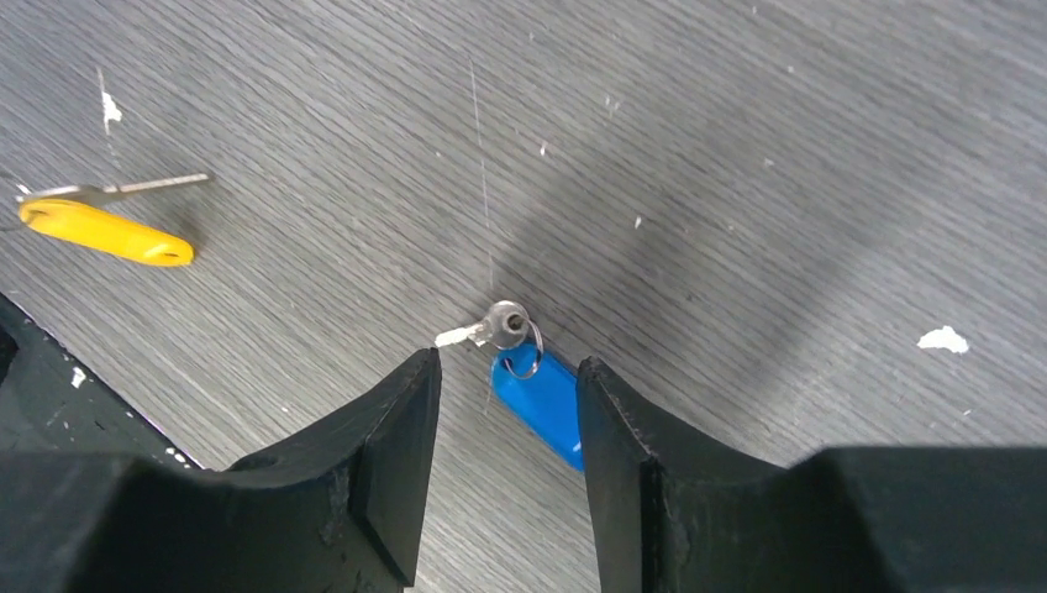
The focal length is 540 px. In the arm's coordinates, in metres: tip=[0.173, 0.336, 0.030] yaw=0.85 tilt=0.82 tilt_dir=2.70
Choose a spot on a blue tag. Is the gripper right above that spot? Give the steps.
Blue tag: pixel (540, 395)
Where the gripper would land: (516, 360)
Gap right in the image ≈ 0.008 m
Gap up in the image ≈ -0.009 m
Image right, in the arm's axes = (cos(yaw), sin(yaw)) = (cos(0.85), sin(0.85)) = (0.660, 0.751)
Image up, in the arm's axes = (-sin(yaw), cos(yaw)) = (-0.751, 0.660)
Move = gap right × image right + gap up × image up = 0.008 × (0.660, 0.751) + (-0.009) × (-0.751, 0.660) = (0.012, 0.000) m
Goal = tip + move = (0.173, 0.336) + (0.012, 0.000) = (0.185, 0.336) m
Length of the move = √(0.012² + 0.000²) = 0.012 m
Lined up (within 0.02 m)? 0.012 < 0.02, so yes
